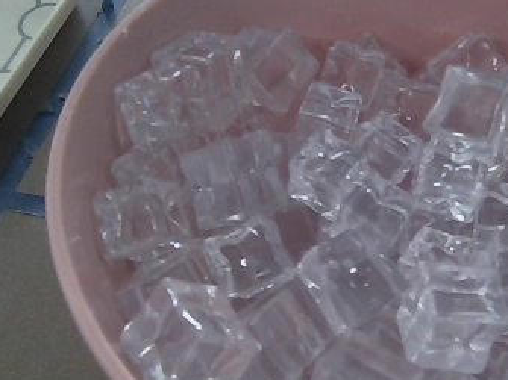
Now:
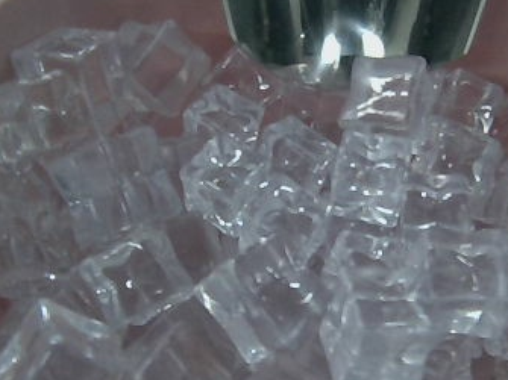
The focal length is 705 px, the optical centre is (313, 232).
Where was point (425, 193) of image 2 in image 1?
[498, 199]
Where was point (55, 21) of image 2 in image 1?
[184, 28]
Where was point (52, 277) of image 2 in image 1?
[176, 246]
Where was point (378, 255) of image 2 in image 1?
[451, 251]
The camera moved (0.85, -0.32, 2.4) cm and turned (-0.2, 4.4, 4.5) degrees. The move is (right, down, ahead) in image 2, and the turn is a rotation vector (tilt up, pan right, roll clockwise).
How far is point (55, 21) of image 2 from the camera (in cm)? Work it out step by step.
Same point in image 1: (184, 28)
Lens distortion: small
Without the rotation = (184, 28) rotated by (0.2, -4.4, -4.5) degrees = (111, 35)
Shift in x = 111 - 55 = 56 px
Pixels from centre = 111 - 313 = -202 px
Depth = (focal length * move right - pixels from centre * move ahead) / shift = (705 * 0.85 - (-202) * 2.4) / 56 = (599.25 - (-484.8)) / 56 = 1084.05 / 56 = 19.4 cm
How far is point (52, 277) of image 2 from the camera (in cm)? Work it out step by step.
Same point in image 1: (176, 246)
Lens distortion: small
Without the rotation = (176, 246) rotated by (0.2, -4.4, -4.5) degrees = (120, 257)
Shift in x = 120 - 52 = 68 px
Pixels from centre = 120 - 313 = -193 px
Depth = (focal length * move right - pixels from centre * move ahead) / shift = (705 * 0.85 - (-193) * 2.4) / 68 = (599.25 - (-463.2)) / 68 = 1062.45 / 68 = 15.6 cm
